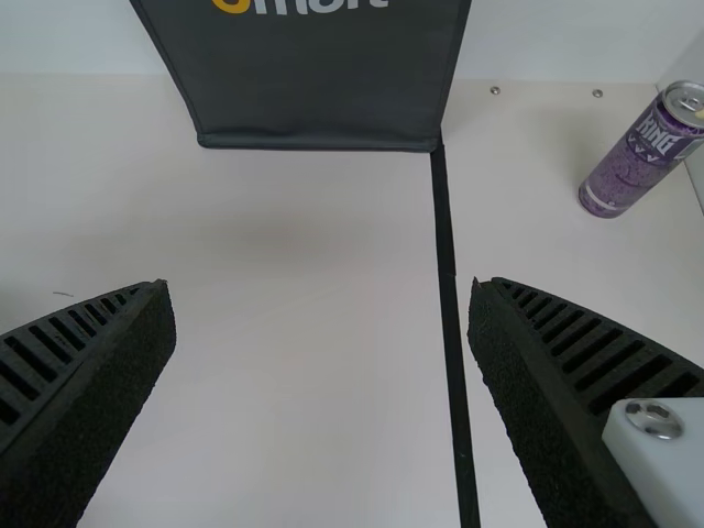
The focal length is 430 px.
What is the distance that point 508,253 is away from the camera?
0.480 metres

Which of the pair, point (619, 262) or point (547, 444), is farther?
point (619, 262)

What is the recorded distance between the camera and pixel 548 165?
532mm

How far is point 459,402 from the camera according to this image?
0.413m

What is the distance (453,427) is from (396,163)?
12.05 inches

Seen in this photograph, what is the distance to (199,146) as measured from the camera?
0.536m

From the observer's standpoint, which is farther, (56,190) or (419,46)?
(56,190)

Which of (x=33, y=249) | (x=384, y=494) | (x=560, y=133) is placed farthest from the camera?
(x=560, y=133)

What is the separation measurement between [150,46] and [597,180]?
0.568 meters

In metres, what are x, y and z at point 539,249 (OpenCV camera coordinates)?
(0.209, -0.016, 0.483)

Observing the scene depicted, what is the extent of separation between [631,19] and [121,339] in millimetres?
647

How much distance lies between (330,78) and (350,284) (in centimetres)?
21.4

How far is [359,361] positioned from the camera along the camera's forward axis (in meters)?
0.429

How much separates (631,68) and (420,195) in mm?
352

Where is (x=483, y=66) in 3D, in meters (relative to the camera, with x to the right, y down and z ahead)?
(0.174, -0.263, 0.573)

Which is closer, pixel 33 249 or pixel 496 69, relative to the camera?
pixel 33 249

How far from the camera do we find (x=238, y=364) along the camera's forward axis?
42.6cm

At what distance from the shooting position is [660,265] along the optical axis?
0.478 m

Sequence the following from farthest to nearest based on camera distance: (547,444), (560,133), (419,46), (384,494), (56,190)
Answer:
(560,133)
(56,190)
(419,46)
(384,494)
(547,444)

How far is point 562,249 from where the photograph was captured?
1.588 ft

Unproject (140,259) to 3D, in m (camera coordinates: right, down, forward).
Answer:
(-0.233, -0.005, 0.472)

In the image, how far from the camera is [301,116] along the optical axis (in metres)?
0.492

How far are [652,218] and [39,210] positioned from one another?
717 mm
